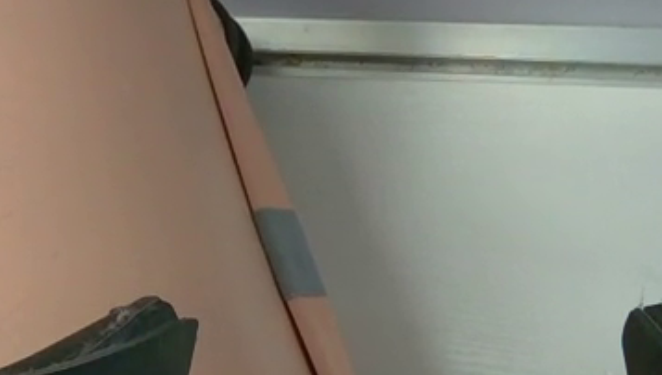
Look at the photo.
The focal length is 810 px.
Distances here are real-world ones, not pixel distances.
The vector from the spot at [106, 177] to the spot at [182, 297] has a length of 1.5 inches.
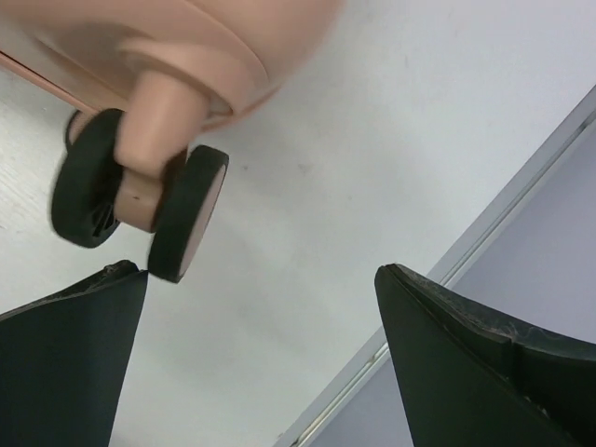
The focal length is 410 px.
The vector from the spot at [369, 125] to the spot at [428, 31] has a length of 4.1 inches.
